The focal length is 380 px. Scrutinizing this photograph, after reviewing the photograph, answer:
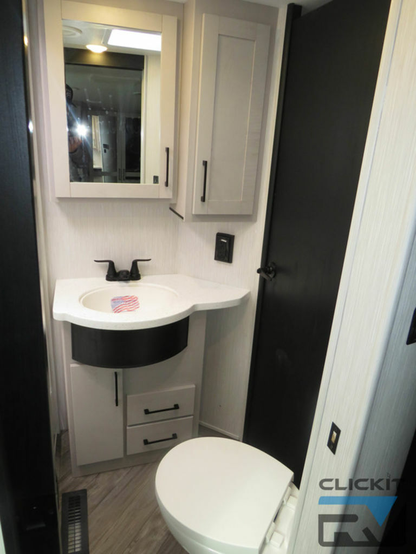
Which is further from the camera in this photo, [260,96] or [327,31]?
[260,96]

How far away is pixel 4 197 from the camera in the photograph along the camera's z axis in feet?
1.83

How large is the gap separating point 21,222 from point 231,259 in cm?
127

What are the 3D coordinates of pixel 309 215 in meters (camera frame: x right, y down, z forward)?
(0.37, -0.22, 1.35)

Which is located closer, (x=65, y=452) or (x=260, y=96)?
(x=260, y=96)

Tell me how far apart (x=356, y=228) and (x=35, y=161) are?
51.2 inches

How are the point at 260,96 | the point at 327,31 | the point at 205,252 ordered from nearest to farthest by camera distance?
the point at 327,31
the point at 260,96
the point at 205,252

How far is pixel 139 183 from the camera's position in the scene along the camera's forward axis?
5.23 ft

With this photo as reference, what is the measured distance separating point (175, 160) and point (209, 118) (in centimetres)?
24

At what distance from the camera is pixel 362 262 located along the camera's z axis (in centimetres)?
70

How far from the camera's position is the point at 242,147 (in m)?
1.53

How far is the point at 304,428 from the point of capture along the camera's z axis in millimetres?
1455

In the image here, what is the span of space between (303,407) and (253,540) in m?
0.55

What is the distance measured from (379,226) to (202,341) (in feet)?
3.95

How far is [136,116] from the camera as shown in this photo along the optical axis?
1.54m

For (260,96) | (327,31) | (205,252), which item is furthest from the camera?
(205,252)

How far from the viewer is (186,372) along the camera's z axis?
1768mm

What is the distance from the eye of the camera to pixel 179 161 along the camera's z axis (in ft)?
5.24

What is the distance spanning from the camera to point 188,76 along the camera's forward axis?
56.1 inches

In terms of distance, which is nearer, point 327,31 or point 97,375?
point 327,31

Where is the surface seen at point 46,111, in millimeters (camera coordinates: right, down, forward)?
(-624, -640, 1449)

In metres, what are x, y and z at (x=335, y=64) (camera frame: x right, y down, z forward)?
(0.40, -0.68, 1.20)

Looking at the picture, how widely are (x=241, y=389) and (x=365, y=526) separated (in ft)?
3.25
